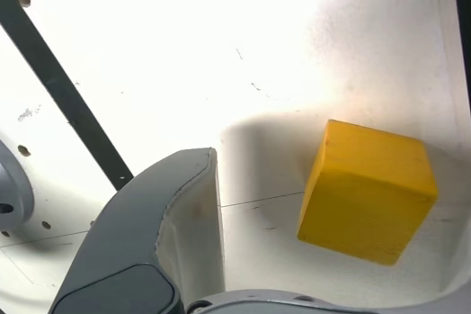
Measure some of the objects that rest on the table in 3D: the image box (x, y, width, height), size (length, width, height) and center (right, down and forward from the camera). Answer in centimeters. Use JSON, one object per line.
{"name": "yellow cube", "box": [298, 121, 140, 144], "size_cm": [4.0, 3.5, 4.6], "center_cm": [5.1, 1.1, 14.7]}

